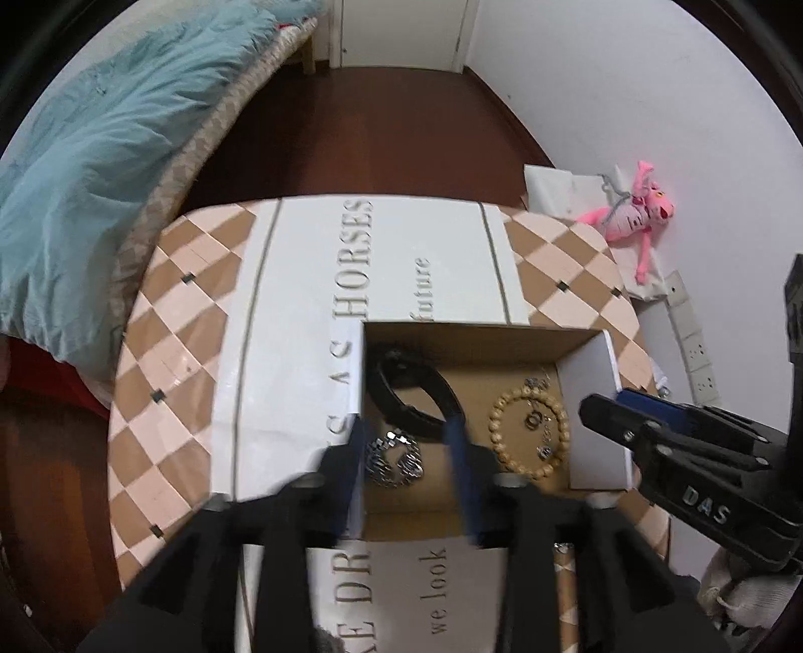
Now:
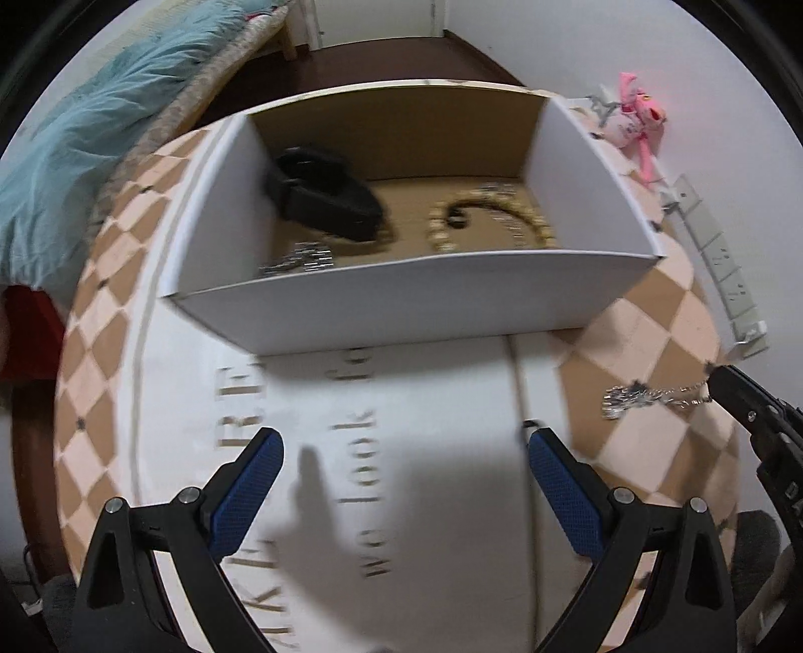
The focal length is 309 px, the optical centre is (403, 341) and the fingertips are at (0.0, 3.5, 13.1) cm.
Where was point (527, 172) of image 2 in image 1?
[563, 365]
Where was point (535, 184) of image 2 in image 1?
[567, 380]
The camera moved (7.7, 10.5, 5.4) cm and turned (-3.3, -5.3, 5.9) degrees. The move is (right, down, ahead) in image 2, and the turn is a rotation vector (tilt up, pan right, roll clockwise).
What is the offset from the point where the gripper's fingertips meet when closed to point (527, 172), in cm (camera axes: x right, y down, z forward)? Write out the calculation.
Match in image 1: (563, 365)
Lens distortion: too large to triangulate
Estimated depth ≈ 17.2 cm
Right of the camera ≈ 8.3 cm
Down from the camera ≈ -11.4 cm
Offset = (right, down, depth) − fingertips = (8.3, -11.4, 17.2) − (0.0, 3.5, 13.1) = (8.3, -14.9, 4.1) cm
Between the fingers? no
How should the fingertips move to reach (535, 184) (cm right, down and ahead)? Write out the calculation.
Match in image 1: (567, 380)
Lens distortion: too large to triangulate
Estimated depth ≈ 16.7 cm
Right of the camera ≈ 8.5 cm
Down from the camera ≈ -10.2 cm
Offset = (right, down, depth) − fingertips = (8.5, -10.2, 16.7) − (0.0, 3.5, 13.1) = (8.5, -13.7, 3.6) cm
Between the fingers? no
